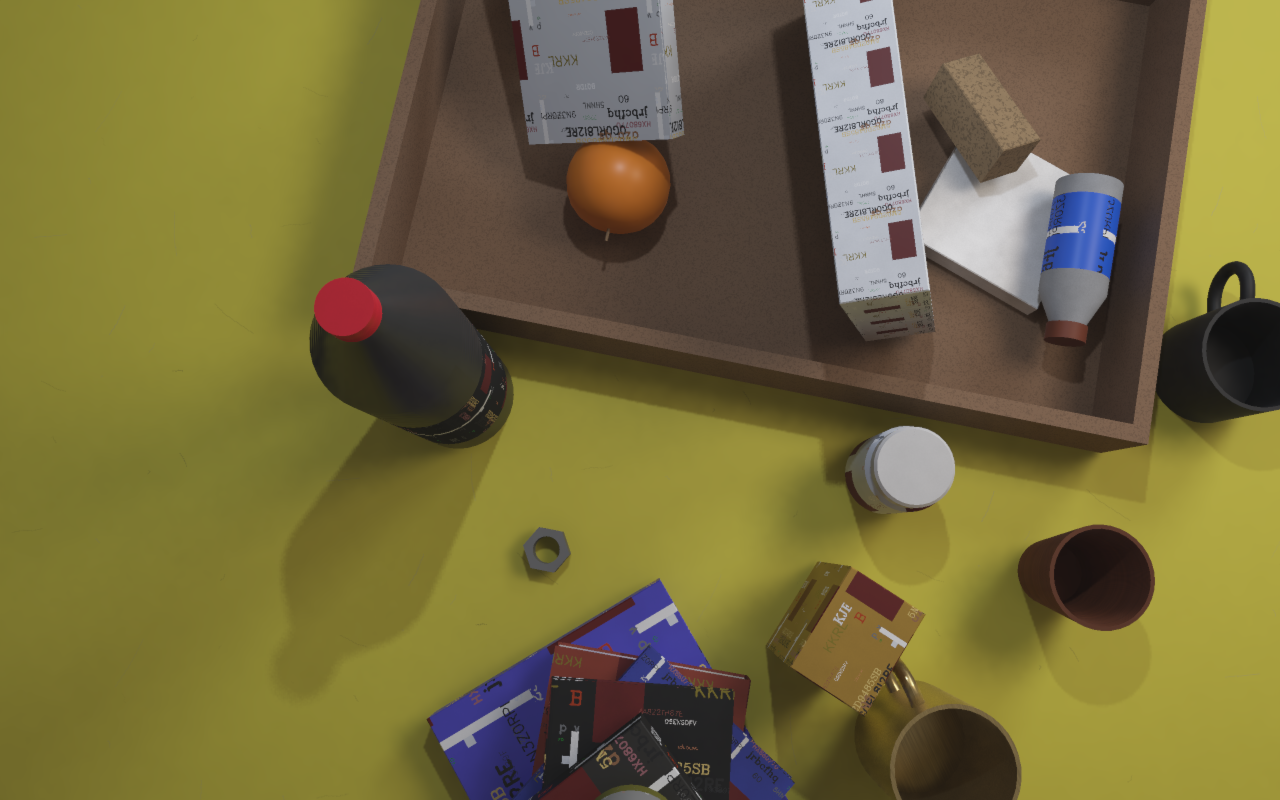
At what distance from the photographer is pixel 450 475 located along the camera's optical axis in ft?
2.594

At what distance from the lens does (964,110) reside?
2.511 ft

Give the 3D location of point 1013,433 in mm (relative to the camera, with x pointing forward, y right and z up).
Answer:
(783, 298, -27)

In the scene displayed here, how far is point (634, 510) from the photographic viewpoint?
78.6 cm

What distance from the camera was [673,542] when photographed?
0.782 m

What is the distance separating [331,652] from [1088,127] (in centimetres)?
75.4

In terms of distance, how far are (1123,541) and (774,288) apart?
0.322 m

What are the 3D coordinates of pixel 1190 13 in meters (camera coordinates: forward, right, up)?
(0.762, 0.427, 0.300)

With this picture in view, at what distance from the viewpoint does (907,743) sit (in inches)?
29.79

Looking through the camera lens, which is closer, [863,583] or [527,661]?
[863,583]

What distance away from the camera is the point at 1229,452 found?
0.790 m

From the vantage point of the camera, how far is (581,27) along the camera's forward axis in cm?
71.5

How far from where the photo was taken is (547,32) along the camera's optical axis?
2.395 ft

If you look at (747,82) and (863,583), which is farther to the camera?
(747,82)

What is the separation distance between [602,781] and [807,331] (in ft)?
1.250

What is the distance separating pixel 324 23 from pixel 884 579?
661 millimetres

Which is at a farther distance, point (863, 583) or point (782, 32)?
point (782, 32)
